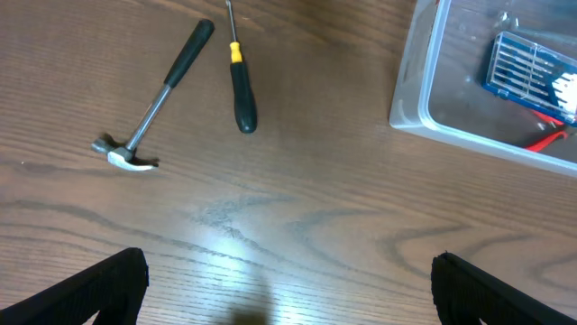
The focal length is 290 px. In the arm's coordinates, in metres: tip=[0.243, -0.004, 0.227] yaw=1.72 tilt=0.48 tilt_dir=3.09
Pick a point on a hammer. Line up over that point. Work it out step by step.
Hammer: pixel (121, 152)
Where the gripper would land: (268, 195)
Gap right in the image ≈ -0.156 m
Gap up in the image ≈ 0.046 m
Image right, in the arm's axes = (cos(yaw), sin(yaw)) = (cos(1.72), sin(1.72)) = (-0.149, 0.989)
Image up, in the arm's axes = (-sin(yaw), cos(yaw)) = (-0.989, -0.149)
Move = gap right × image right + gap up × image up = -0.156 × (-0.149, 0.989) + 0.046 × (-0.989, -0.149) = (-0.022, -0.161) m
Target = tip + move = (0.243, -0.004) + (-0.022, -0.161) = (0.221, -0.165) m
Length of the move = √((-0.022)² + (-0.161)²) = 0.162 m
Already lined up (within 0.02 m)? 0.162 ≥ 0.02, so no
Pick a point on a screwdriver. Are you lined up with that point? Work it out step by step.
Screwdriver: pixel (245, 104)
Where the gripper would land: (268, 195)
Gap right in the image ≈ -0.026 m
Gap up in the image ≈ 0.099 m
Image right, in the arm's axes = (cos(yaw), sin(yaw)) = (cos(1.72), sin(1.72)) = (-0.149, 0.989)
Image up, in the arm's axes = (-sin(yaw), cos(yaw)) = (-0.989, -0.149)
Move = gap right × image right + gap up × image up = -0.026 × (-0.149, 0.989) + 0.099 × (-0.989, -0.149) = (-0.094, -0.040) m
Target = tip + move = (0.243, -0.004) + (-0.094, -0.040) = (0.149, -0.044) m
Length of the move = √((-0.094)² + (-0.040)²) = 0.102 m
Lined up (within 0.02 m)? 0.102 ≥ 0.02, so no
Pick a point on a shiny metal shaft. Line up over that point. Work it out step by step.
Shiny metal shaft: pixel (160, 98)
Where the gripper would land: (268, 195)
Gap right in the image ≈ -0.119 m
Gap up in the image ≈ 0.105 m
Image right, in the arm's axes = (cos(yaw), sin(yaw)) = (cos(1.72), sin(1.72)) = (-0.149, 0.989)
Image up, in the arm's axes = (-sin(yaw), cos(yaw)) = (-0.989, -0.149)
Move = gap right × image right + gap up × image up = -0.119 × (-0.149, 0.989) + 0.105 × (-0.989, -0.149) = (-0.086, -0.133) m
Target = tip + move = (0.243, -0.004) + (-0.086, -0.133) = (0.157, -0.137) m
Length of the move = √((-0.086)² + (-0.133)²) = 0.158 m
Already lined up (within 0.02 m)? 0.158 ≥ 0.02, so no
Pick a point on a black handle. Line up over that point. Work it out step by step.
Black handle: pixel (199, 37)
Where the gripper would land: (268, 195)
Gap right in the image ≈ -0.076 m
Gap up in the image ≈ 0.171 m
Image right, in the arm's axes = (cos(yaw), sin(yaw)) = (cos(1.72), sin(1.72)) = (-0.149, 0.989)
Image up, in the arm's axes = (-sin(yaw), cos(yaw)) = (-0.989, -0.149)
Move = gap right × image right + gap up × image up = -0.076 × (-0.149, 0.989) + 0.171 × (-0.989, -0.149) = (-0.158, -0.101) m
Target = tip + move = (0.243, -0.004) + (-0.158, -0.101) = (0.085, -0.105) m
Length of the move = √((-0.158)² + (-0.101)²) = 0.188 m
Already lined up (within 0.02 m)? 0.188 ≥ 0.02, so no
